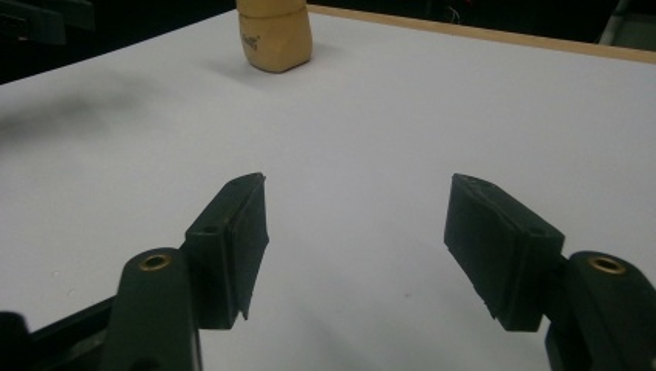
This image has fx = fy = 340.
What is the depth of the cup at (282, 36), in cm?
36.9
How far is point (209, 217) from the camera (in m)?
0.075
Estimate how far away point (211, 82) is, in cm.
37.0
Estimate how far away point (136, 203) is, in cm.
22.9
